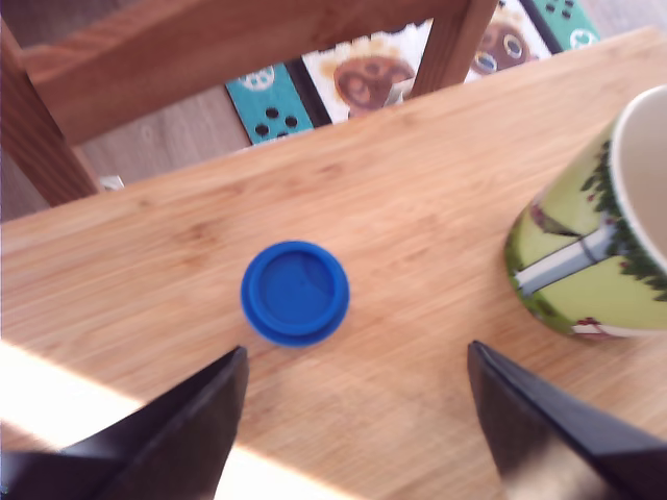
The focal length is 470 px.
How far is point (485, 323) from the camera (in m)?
0.211
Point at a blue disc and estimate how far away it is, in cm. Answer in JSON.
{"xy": [295, 292], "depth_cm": 16.0}
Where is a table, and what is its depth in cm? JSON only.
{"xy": [417, 209], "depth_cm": 22.5}
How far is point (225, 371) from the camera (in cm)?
11.4
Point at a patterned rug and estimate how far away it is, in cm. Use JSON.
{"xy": [385, 72], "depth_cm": 113.3}
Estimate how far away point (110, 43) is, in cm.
23.4
